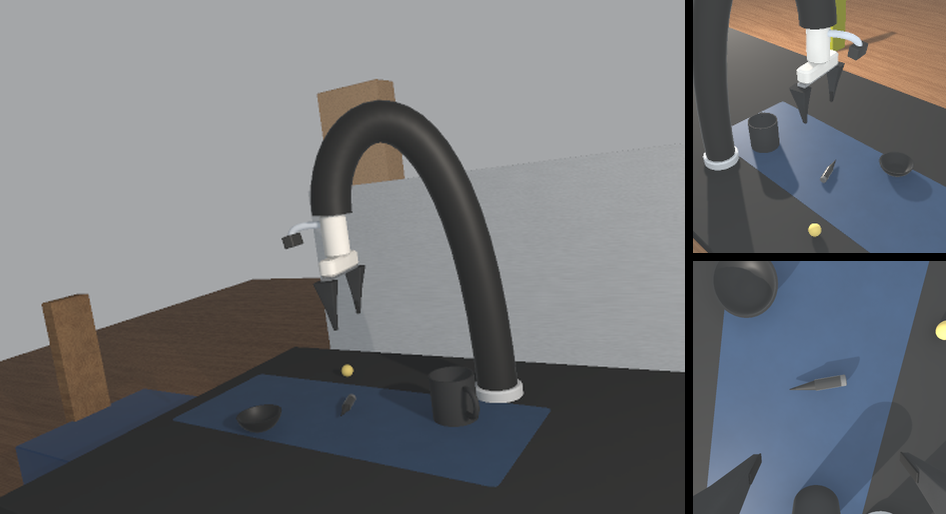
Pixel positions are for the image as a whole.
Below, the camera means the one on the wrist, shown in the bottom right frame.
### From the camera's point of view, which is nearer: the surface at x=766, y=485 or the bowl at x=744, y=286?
The bowl at x=744, y=286

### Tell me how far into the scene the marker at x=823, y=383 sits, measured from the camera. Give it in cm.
31.3 cm

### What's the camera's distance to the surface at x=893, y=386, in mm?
333 mm

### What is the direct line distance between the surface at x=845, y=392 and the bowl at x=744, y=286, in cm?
21.0 cm

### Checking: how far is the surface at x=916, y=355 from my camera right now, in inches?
12.8 in

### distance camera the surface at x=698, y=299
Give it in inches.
11.9 in

